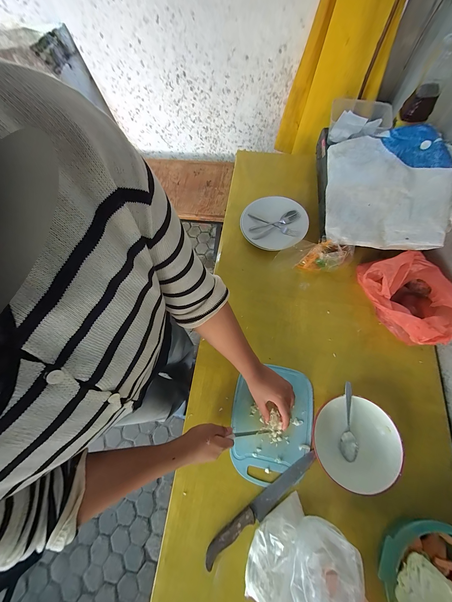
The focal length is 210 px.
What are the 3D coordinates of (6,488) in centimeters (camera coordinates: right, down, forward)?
(-19.4, 16.6, 19.0)

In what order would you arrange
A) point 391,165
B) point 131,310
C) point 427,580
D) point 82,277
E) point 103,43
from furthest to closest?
point 103,43
point 391,165
point 427,580
point 131,310
point 82,277

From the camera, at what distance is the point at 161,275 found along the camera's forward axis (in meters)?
0.292

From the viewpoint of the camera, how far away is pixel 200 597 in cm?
40.3

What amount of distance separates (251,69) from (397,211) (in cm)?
85.7

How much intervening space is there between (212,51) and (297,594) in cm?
150.3

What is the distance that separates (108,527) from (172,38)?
2.154 m

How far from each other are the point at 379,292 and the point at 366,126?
1.680 ft

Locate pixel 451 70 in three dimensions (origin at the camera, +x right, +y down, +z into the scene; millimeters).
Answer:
(534, -546, 508)

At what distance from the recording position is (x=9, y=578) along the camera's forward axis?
0.893 m

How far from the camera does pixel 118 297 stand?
224mm

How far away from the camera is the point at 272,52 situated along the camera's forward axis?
814mm

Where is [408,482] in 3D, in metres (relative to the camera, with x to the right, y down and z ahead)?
(0.395, 0.395, 0.466)

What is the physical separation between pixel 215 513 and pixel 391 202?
828 millimetres

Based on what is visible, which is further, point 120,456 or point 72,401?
point 120,456

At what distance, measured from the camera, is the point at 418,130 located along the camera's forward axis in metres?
0.561

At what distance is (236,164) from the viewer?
786mm

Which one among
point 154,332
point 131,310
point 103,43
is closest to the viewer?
point 131,310

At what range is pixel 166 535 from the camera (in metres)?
0.440

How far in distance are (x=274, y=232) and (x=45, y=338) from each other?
621 mm

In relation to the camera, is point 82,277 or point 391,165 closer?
point 82,277

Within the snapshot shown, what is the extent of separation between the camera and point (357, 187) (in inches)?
22.57

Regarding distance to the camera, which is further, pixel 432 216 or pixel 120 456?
pixel 432 216
